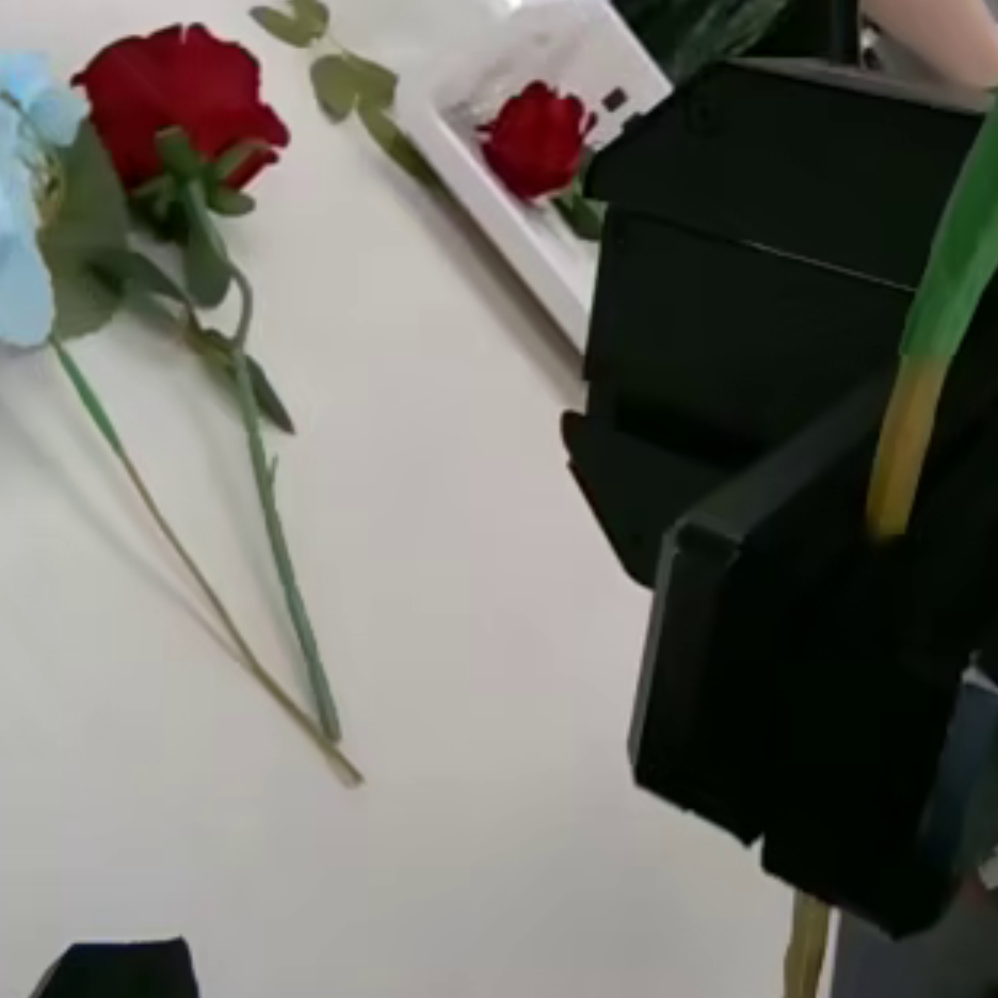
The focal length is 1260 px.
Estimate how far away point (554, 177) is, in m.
0.83
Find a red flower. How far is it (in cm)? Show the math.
Pixel: (542, 139)
Edge pixels: (500, 180), (582, 99)
Size in the image = √((582 − 500)² + (180 − 99)²) = 115 px
Real size ≈ 7.7 cm
Distance = focal length × real size ÷ size in the image = 1260 × 7.7 ÷ 115 = 84.4 cm
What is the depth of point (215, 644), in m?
0.45
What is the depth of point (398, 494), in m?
0.59
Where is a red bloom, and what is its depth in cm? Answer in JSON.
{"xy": [129, 94], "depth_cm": 51.2}
